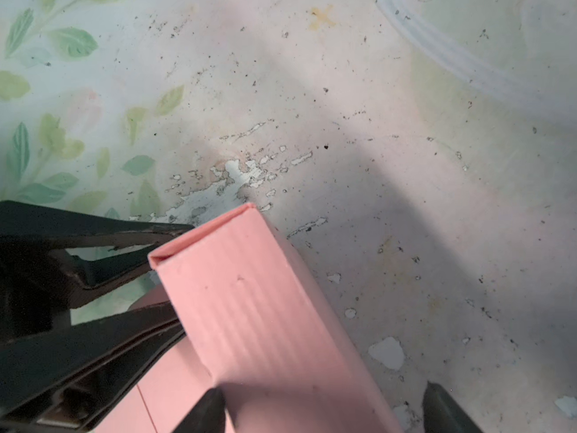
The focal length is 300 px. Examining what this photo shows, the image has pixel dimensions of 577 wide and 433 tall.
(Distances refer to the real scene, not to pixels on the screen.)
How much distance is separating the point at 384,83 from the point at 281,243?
0.526 ft

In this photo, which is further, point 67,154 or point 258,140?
point 67,154

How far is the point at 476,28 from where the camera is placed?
0.205 meters

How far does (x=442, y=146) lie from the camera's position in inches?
7.69

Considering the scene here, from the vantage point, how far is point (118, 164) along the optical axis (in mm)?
261

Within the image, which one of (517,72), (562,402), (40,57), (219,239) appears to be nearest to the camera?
(219,239)

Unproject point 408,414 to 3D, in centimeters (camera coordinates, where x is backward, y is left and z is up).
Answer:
(-17.0, -7.2, -11.1)

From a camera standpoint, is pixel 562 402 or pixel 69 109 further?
pixel 69 109

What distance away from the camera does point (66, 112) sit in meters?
0.287

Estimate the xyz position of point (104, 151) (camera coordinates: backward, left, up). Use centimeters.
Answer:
(-26.8, 14.9, 4.9)

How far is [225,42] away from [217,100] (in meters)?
0.048

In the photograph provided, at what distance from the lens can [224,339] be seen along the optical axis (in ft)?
0.319

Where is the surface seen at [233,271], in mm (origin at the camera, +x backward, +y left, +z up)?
(-103, 18, -17)

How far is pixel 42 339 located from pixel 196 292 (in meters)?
0.057

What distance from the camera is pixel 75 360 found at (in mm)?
112

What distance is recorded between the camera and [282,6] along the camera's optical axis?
9.84 inches

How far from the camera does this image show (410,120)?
0.204m

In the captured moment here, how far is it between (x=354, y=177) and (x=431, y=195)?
0.052 metres

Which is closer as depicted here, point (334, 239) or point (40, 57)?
point (334, 239)

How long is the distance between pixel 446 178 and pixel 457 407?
148 millimetres

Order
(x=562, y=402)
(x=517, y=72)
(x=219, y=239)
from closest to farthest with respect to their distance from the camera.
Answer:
(x=219, y=239)
(x=562, y=402)
(x=517, y=72)

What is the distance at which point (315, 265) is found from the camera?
202 mm

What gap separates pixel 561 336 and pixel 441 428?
0.145 m
